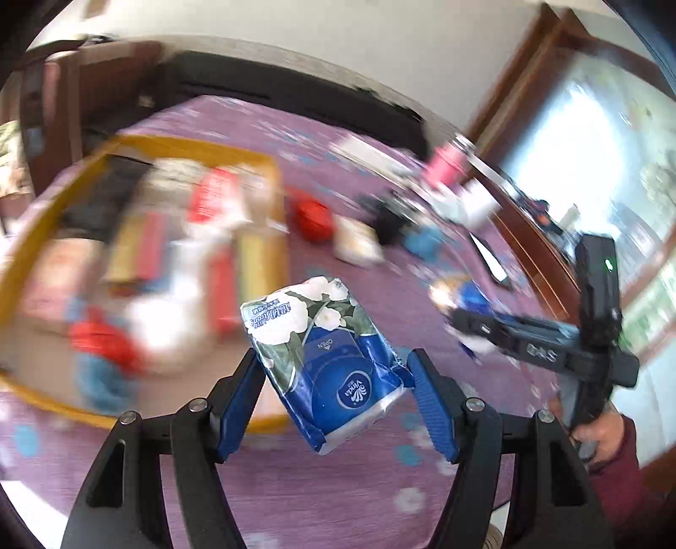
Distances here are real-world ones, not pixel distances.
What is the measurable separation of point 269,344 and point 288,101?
1.588 metres

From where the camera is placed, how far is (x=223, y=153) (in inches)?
11.20

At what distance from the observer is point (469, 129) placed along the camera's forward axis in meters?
1.418

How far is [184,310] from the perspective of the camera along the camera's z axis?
136mm

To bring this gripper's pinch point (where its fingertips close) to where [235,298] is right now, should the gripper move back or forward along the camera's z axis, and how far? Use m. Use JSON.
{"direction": "forward", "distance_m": 0.031}

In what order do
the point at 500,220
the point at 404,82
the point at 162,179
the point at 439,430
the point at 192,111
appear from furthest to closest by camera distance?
the point at 404,82 > the point at 500,220 > the point at 192,111 > the point at 162,179 > the point at 439,430

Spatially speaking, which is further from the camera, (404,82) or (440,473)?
(404,82)

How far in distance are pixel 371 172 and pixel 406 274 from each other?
0.320 metres

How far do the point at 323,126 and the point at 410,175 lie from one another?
296 millimetres

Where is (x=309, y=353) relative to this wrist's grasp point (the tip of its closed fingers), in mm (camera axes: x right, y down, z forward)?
(-11, -7, -30)

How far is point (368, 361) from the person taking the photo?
4.13 inches

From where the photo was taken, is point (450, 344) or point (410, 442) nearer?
point (410, 442)

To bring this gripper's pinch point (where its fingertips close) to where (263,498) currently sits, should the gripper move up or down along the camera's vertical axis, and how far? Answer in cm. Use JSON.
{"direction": "down", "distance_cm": 9.1}

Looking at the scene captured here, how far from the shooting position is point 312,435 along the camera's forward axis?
0.284 feet

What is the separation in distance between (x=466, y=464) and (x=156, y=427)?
9.3 cm

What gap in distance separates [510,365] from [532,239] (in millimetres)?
956

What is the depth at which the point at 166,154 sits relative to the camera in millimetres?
256

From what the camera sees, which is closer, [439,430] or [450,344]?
[439,430]

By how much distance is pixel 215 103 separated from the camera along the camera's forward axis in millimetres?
507

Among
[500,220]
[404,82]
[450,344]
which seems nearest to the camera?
[450,344]

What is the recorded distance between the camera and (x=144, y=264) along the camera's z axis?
0.150m

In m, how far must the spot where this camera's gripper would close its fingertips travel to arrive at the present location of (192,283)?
0.103

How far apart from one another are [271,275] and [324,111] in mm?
1526

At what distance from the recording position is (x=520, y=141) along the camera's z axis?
1196 millimetres

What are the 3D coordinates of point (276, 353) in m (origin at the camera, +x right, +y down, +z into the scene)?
(-0.024, 0.027, 0.098)

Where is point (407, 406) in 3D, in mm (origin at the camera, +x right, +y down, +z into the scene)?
(60, 104, 198)

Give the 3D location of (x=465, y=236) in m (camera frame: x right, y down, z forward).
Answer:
(0.297, -0.109, 0.540)
